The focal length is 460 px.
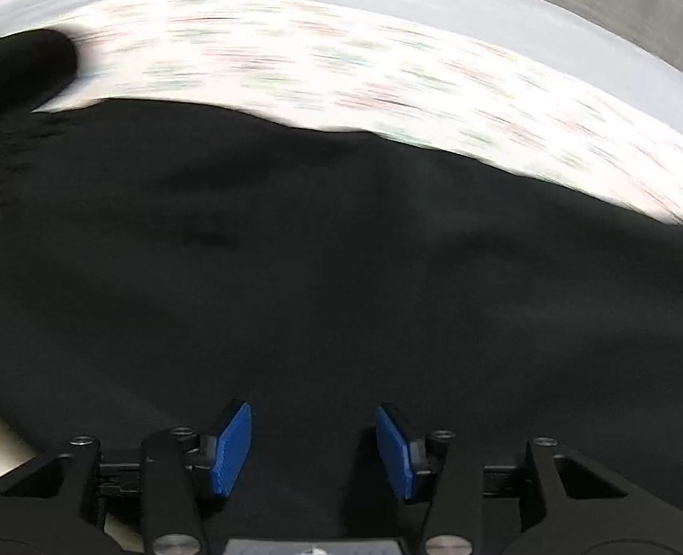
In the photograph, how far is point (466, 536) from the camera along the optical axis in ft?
0.202

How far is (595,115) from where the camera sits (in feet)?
1.240

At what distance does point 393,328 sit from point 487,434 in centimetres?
5.2

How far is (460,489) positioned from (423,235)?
12.8 centimetres

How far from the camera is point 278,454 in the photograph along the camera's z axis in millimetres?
136

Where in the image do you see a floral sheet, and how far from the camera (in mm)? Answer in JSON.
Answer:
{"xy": [390, 64], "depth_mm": 338}

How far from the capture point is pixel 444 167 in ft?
0.730

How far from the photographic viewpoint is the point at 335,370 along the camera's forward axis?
0.156 meters

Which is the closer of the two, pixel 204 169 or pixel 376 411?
pixel 376 411

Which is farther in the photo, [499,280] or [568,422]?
[499,280]

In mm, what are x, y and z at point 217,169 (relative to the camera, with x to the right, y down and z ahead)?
(-53, -47, 190)

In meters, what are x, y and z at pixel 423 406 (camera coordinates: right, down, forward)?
(0.029, 0.044, 0.154)

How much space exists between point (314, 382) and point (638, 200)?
0.278 meters

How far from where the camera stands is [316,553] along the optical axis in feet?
0.195

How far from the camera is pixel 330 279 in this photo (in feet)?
0.575

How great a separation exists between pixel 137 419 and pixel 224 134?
0.427ft

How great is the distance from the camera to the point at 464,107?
1.015 feet

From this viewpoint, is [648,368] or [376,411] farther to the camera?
[648,368]
